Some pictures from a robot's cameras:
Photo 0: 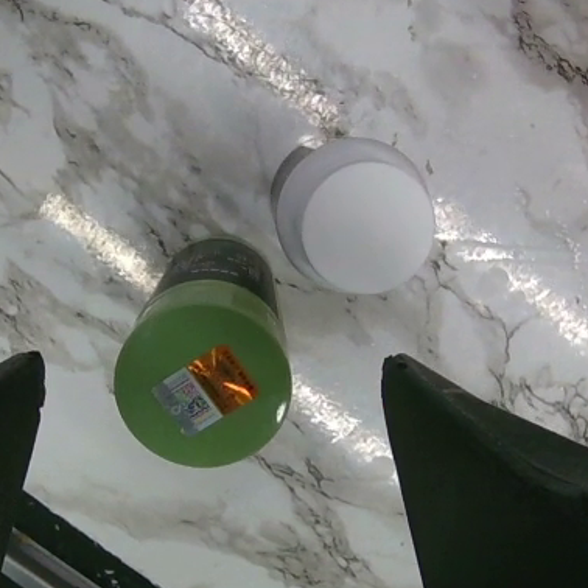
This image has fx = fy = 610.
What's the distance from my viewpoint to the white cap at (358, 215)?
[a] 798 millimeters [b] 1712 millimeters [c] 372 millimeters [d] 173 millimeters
[d] 173 millimeters
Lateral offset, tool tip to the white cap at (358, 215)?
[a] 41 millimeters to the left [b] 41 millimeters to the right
[b] 41 millimeters to the right
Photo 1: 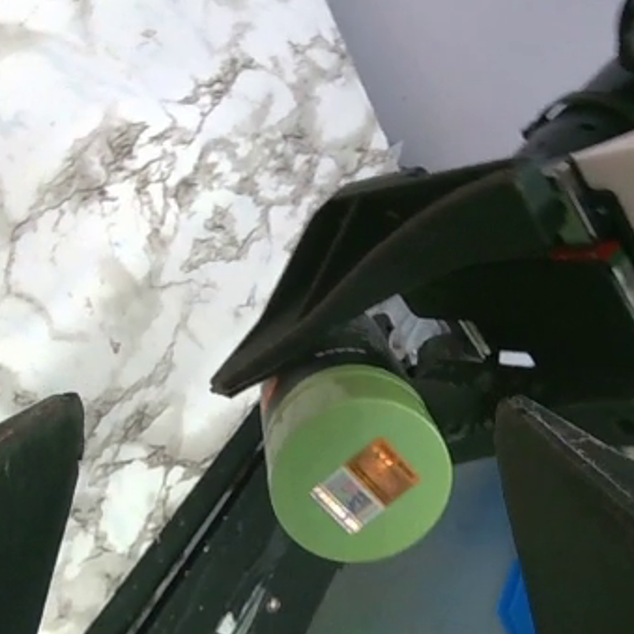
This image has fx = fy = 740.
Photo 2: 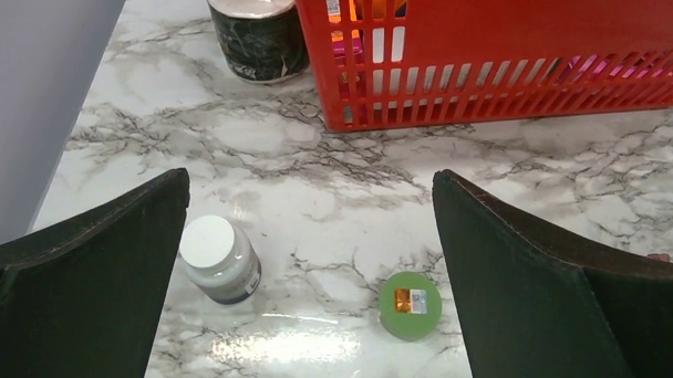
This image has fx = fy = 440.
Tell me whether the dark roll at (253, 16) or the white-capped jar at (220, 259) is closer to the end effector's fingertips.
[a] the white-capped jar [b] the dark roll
[a] the white-capped jar
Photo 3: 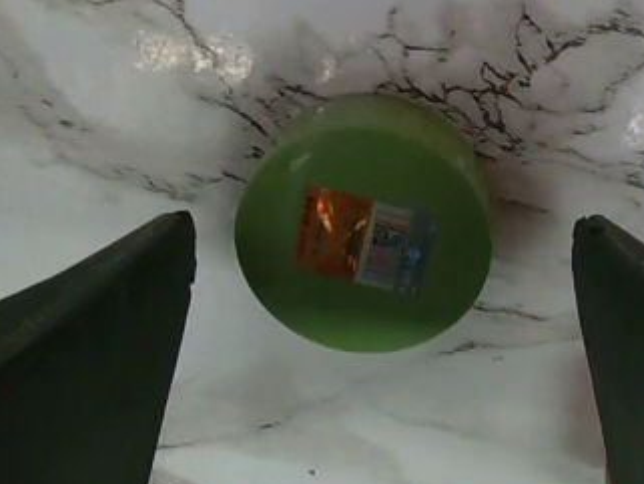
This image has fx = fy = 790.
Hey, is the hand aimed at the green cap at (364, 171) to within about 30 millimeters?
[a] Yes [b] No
[a] Yes
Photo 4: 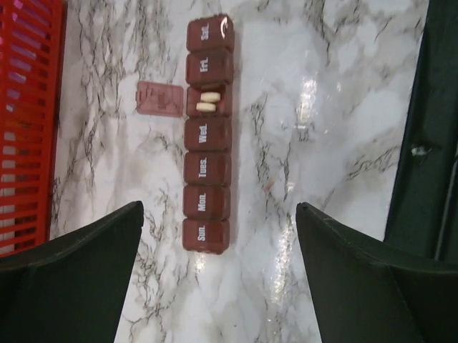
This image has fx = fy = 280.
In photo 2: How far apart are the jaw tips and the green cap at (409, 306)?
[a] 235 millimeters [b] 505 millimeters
[a] 235 millimeters
